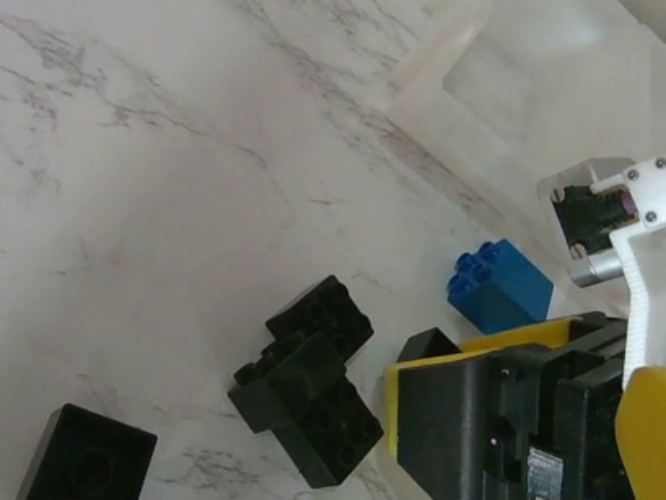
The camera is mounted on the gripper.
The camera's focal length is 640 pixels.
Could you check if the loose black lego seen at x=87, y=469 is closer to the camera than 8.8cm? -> no
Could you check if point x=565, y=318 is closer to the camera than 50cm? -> yes
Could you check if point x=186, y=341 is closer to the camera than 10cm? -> no
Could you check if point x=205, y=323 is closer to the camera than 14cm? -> no
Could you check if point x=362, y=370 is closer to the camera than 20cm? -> no
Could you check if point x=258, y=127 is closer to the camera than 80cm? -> yes
